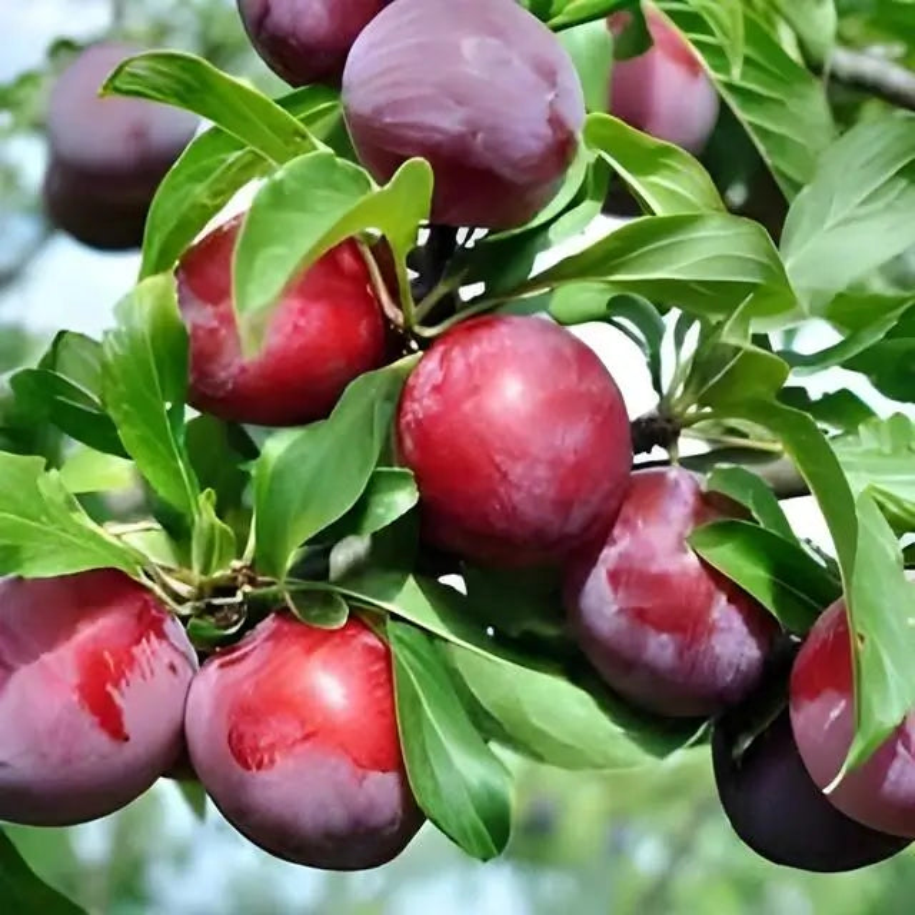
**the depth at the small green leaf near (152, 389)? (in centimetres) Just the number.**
48.0

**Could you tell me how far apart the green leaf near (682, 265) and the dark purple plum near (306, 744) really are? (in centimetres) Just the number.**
12.5

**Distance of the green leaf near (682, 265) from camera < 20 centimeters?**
No.

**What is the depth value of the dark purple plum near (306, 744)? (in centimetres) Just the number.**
47.9

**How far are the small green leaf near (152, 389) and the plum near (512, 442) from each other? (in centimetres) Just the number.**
7.6

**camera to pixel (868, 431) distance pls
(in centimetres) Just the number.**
51.9

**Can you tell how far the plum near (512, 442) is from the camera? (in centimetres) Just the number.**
46.6

